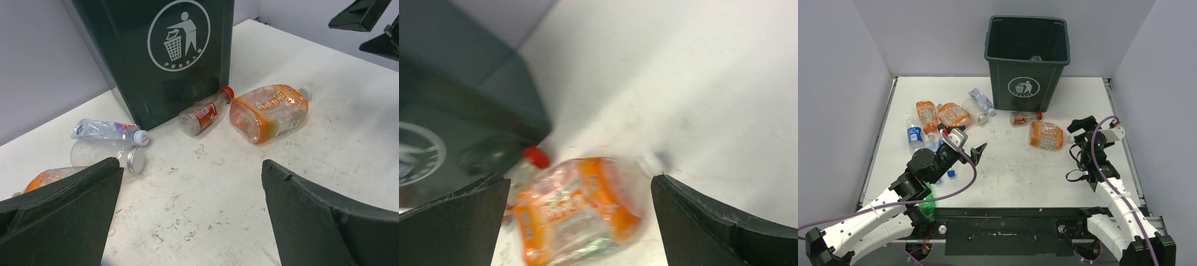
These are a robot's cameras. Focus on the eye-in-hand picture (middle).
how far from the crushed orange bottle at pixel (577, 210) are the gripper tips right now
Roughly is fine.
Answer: Around 16 cm.
